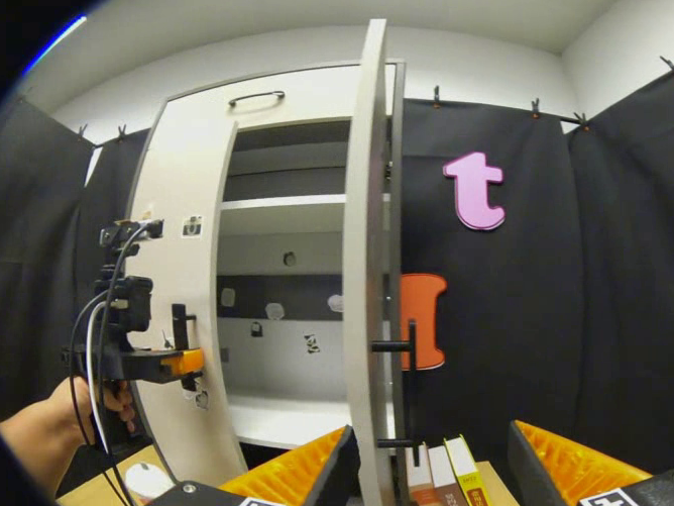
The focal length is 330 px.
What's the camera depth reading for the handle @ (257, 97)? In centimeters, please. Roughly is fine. 39
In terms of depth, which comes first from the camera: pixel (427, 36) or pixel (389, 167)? pixel (389, 167)
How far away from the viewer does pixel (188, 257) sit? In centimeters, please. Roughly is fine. 36
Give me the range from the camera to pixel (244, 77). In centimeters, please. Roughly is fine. 41
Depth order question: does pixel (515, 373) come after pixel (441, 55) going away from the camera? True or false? false
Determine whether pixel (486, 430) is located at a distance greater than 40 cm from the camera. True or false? true
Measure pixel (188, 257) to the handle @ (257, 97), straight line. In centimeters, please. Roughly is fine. 25
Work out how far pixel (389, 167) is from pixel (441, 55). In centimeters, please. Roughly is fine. 156
